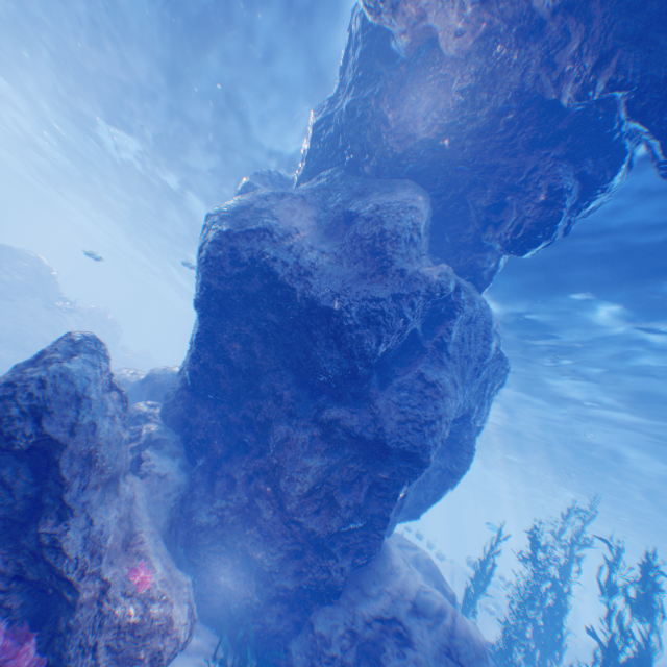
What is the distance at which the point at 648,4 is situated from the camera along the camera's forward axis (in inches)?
175

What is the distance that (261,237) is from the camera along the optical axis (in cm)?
703

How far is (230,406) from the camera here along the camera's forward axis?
7.52 m

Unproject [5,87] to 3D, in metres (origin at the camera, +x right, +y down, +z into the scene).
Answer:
(-22.51, -16.93, 22.91)

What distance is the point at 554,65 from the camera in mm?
5336

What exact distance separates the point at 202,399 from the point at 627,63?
9.43m

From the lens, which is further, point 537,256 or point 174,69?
point 174,69

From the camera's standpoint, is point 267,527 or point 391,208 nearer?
point 267,527

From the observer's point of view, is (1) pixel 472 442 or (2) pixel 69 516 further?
(1) pixel 472 442

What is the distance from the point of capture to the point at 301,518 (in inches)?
250

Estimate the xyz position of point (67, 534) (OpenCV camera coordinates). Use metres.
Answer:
(-3.37, 2.54, 4.23)

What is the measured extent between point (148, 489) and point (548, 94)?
9.90m

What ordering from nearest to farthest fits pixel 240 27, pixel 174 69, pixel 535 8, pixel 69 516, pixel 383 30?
pixel 69 516, pixel 535 8, pixel 383 30, pixel 240 27, pixel 174 69

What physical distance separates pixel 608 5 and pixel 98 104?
22.6 m

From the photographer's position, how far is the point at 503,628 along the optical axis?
983 cm

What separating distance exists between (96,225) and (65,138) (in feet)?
74.7

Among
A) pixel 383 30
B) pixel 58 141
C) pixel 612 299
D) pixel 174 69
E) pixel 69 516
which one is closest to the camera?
pixel 69 516

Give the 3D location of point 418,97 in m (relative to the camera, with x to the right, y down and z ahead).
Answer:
(1.70, -4.73, 6.68)

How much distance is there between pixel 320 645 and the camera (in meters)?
6.20

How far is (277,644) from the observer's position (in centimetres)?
665

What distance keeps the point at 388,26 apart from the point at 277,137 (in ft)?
26.3

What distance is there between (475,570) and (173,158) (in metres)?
23.6

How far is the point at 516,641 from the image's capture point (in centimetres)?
990
